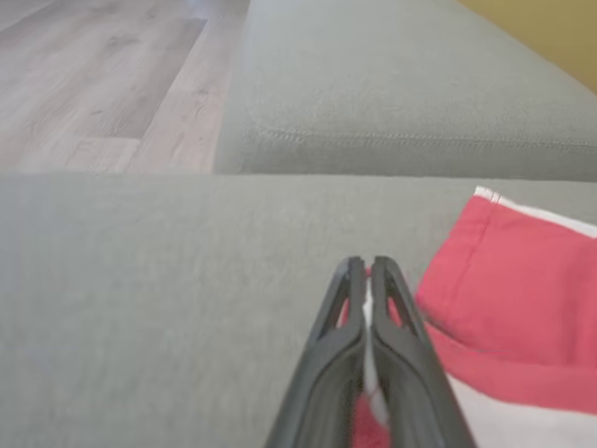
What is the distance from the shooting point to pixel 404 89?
0.52 m

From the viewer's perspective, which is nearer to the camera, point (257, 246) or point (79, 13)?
point (257, 246)

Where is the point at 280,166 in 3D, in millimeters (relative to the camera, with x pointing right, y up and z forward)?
(-18, 61, 480)

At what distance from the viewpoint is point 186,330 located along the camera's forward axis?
0.678 ft

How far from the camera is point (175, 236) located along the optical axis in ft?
0.88

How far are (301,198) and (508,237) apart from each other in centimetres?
13.9

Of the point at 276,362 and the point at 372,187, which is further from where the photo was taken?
the point at 372,187

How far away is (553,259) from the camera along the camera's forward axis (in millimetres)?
225

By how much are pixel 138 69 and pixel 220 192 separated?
139.7cm

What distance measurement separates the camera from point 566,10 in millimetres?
755

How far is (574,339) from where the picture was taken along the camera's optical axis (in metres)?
0.18

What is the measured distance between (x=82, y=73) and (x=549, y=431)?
164.8cm

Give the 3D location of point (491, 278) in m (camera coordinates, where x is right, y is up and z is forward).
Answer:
(0.101, -0.029, 0.218)

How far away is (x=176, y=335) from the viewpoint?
20.5 centimetres

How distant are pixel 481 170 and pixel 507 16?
71.7 centimetres

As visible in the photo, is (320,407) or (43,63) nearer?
(320,407)

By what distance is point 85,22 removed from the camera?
1.97m

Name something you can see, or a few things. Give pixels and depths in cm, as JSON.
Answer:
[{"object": "wooden floor", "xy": [16, 51], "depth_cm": 162.9}]
